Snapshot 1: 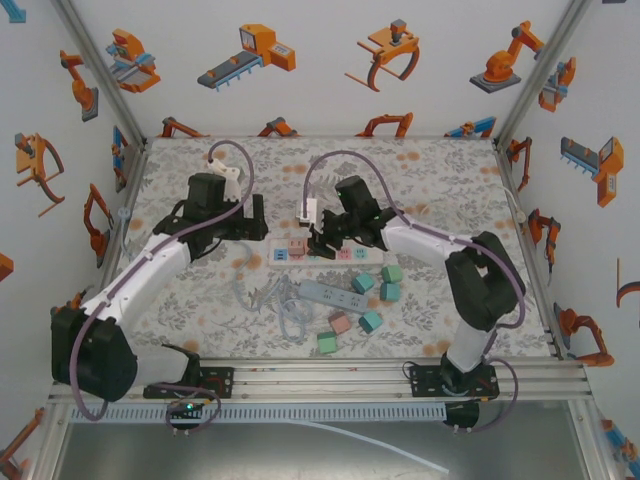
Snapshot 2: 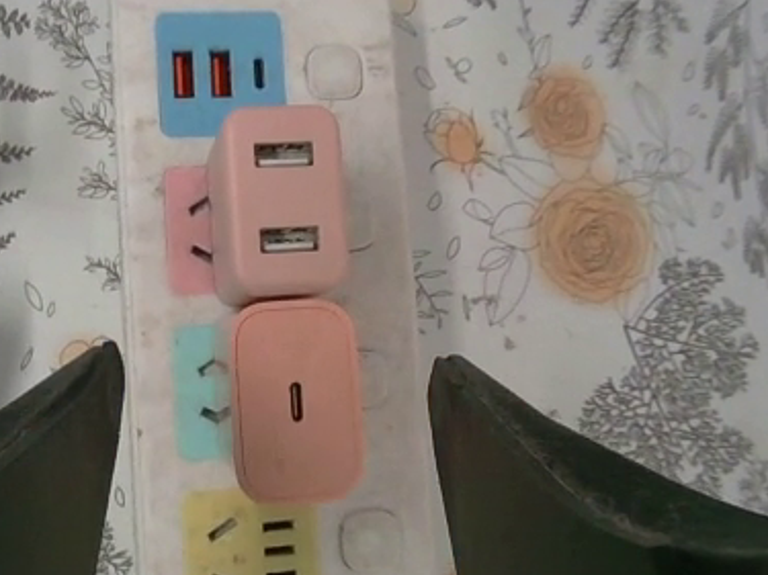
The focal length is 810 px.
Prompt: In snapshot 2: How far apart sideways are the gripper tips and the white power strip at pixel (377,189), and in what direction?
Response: Right: 1.1 inches.

